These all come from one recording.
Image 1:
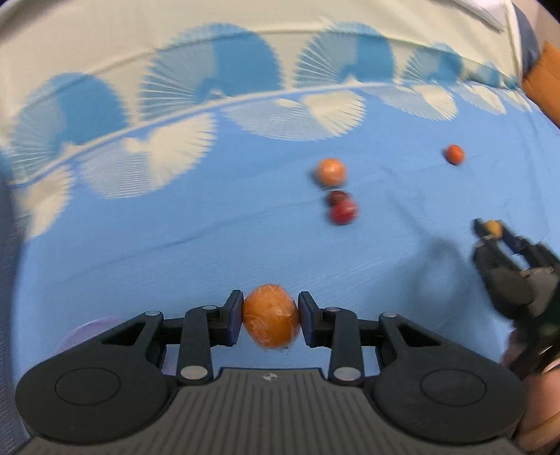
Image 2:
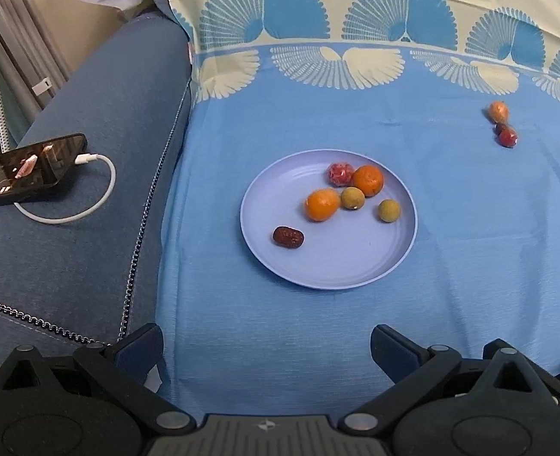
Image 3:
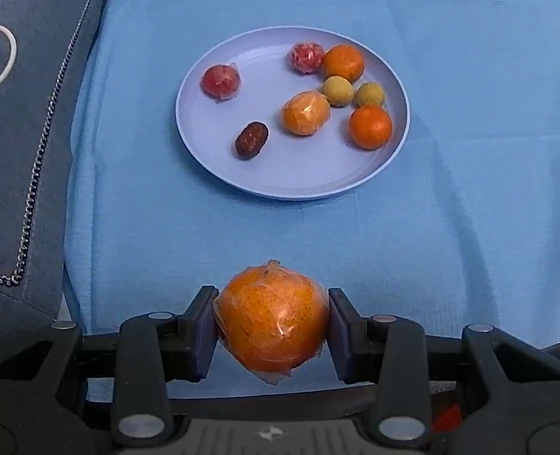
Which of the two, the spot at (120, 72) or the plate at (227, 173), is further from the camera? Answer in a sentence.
Of the spot at (120, 72) and the plate at (227, 173), the one farther from the camera is the spot at (120, 72).
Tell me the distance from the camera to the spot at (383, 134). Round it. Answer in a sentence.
The distance between the lens and the spot at (383, 134) is 35 cm.
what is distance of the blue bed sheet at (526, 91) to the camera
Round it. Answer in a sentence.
From the look of it, the blue bed sheet at (526, 91) is 39 cm from the camera.
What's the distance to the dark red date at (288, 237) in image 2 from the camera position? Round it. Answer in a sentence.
The z-distance from the camera to the dark red date at (288, 237) in image 2 is 34 cm.
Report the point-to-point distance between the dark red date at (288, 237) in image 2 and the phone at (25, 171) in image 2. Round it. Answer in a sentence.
The 3D distance between the dark red date at (288, 237) in image 2 and the phone at (25, 171) in image 2 comes to 28 cm.
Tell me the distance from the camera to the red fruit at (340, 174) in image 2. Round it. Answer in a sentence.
From the lens, the red fruit at (340, 174) in image 2 is about 38 cm away.
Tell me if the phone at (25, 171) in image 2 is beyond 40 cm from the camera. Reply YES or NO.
NO.
